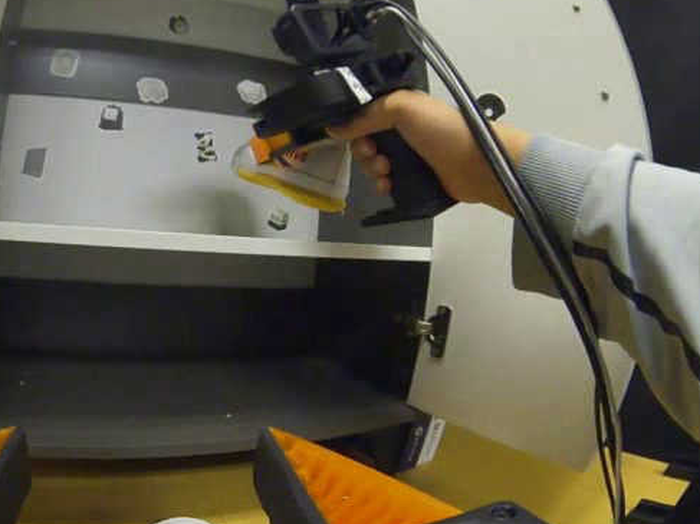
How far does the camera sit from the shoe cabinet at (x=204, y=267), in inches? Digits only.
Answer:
23.9
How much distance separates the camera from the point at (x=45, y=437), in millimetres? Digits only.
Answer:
300
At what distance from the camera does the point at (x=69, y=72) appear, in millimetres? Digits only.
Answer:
489
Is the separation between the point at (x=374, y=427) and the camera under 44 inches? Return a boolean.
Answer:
True
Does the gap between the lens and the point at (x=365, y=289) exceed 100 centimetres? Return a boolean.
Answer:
False
